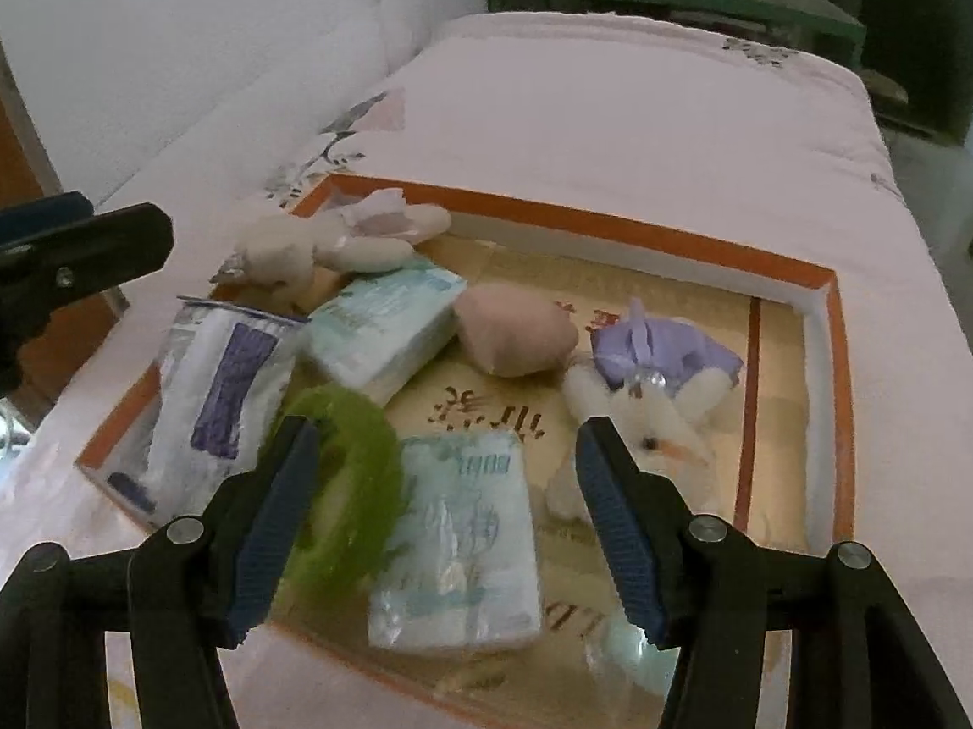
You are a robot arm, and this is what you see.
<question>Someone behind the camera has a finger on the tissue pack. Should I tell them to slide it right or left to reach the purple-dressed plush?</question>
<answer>right</answer>
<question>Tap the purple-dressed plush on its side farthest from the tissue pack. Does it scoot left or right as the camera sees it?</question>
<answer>left</answer>
